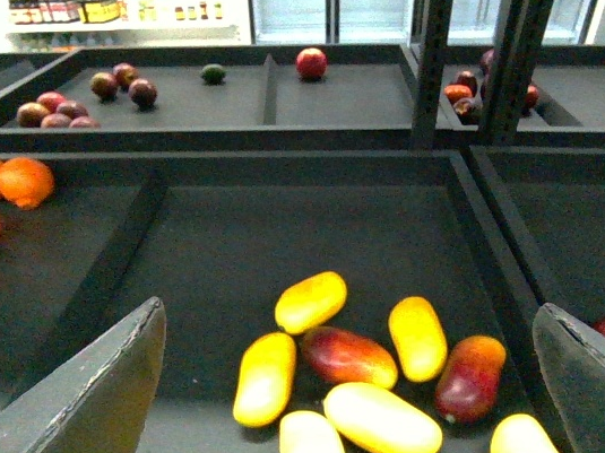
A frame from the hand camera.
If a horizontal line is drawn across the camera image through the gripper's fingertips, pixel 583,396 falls below it.
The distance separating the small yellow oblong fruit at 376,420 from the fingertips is 40.1 cm.
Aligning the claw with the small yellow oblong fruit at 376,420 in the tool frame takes 5.5 cm to the right and 33.5 cm down.
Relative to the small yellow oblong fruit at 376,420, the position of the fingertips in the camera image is higher.
